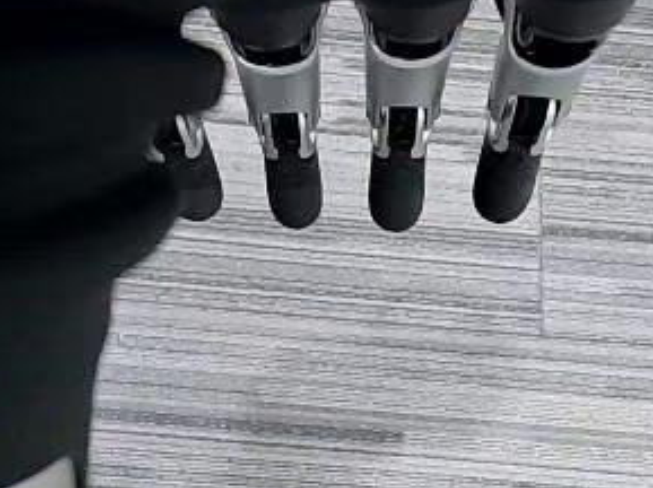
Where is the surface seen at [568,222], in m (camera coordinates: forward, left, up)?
(0.714, -0.239, 0.019)

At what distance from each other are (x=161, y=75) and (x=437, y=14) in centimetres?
6.2

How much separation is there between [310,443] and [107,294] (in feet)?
1.825

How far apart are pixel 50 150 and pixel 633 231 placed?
73.0 centimetres

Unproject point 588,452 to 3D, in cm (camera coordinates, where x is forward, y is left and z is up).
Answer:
(60.4, -23.1, -18.3)

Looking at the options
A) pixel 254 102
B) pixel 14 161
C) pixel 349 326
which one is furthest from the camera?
pixel 349 326

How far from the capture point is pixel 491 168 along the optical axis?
17.3 centimetres

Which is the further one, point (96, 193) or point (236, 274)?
point (236, 274)

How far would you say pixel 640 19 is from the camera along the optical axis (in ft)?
2.733

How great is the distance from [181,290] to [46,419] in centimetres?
60.8

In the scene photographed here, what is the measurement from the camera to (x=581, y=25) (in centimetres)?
10.7

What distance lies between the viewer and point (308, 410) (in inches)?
24.19

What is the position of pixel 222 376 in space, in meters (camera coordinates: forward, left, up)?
(0.627, 0.093, -0.118)

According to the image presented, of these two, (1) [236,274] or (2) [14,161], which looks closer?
(2) [14,161]

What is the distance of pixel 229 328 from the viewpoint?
64.9 cm

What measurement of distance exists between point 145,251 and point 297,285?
0.601 m

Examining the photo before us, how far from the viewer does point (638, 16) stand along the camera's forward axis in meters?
0.834

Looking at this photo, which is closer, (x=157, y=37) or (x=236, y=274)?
(x=157, y=37)

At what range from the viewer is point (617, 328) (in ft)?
2.170

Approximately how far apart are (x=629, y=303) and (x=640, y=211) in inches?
4.08

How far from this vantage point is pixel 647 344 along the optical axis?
2.146ft

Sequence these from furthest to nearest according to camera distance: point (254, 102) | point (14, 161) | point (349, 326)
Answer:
point (349, 326) → point (254, 102) → point (14, 161)

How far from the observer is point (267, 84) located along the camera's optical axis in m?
0.155
